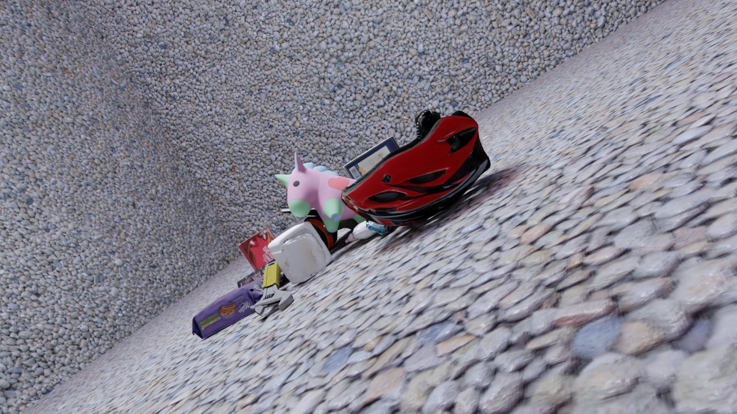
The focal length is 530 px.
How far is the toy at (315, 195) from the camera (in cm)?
115.4
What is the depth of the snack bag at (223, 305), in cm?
116.7
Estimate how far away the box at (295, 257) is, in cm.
107.9
